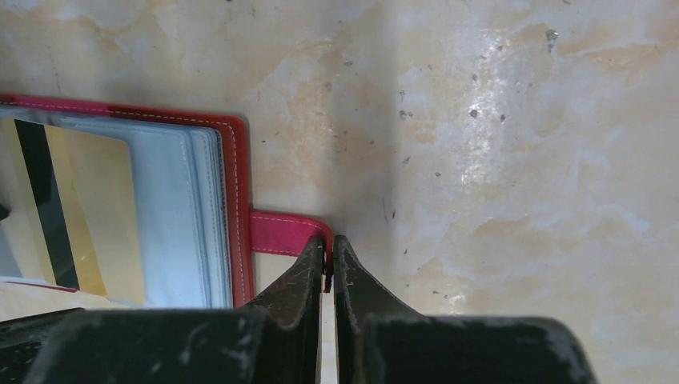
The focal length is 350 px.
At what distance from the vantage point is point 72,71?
139mm

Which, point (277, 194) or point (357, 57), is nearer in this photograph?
point (357, 57)

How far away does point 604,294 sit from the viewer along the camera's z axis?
0.144 meters

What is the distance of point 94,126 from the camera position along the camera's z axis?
0.135 metres

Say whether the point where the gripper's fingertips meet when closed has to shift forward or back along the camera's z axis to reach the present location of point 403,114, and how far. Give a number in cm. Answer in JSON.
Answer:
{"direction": "back", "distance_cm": 2.2}

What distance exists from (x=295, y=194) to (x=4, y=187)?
13.6 centimetres

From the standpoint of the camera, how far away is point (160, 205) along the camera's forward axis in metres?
0.144

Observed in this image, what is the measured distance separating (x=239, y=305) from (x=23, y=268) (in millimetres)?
116

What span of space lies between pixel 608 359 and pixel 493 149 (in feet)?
0.386

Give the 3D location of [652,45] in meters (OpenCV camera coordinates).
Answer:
(0.098, -0.047, 0.107)

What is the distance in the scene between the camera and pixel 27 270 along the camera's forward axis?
0.176 m

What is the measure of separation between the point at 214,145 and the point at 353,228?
0.215 ft

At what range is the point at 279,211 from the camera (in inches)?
5.95

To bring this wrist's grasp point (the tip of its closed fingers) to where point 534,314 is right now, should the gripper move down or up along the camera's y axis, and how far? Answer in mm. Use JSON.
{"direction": "down", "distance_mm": 33}

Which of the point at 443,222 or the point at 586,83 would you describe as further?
the point at 443,222

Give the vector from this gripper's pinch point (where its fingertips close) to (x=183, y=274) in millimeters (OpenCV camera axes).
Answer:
(-67, 16, 8)

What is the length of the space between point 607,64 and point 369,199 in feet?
0.303

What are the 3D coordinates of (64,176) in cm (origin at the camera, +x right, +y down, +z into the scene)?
(-11.8, -0.8, 14.7)

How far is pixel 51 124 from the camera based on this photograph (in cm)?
13.8

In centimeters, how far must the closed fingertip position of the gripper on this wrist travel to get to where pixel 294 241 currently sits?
1.7

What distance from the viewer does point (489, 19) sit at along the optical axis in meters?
0.111

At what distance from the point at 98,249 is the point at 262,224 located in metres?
0.080

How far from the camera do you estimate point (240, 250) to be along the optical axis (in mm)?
154

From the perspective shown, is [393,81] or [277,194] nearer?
[393,81]

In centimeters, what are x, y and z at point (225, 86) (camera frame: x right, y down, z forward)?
(-4.4, -4.2, 13.2)
